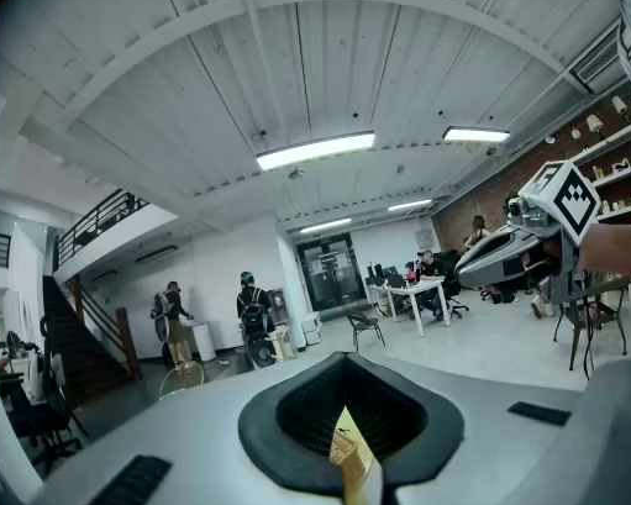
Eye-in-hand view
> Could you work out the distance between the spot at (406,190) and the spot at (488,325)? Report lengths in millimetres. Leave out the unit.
3537
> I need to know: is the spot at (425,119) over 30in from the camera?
yep
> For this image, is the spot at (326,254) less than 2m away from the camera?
nope
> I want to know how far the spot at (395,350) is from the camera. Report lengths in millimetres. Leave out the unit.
2298
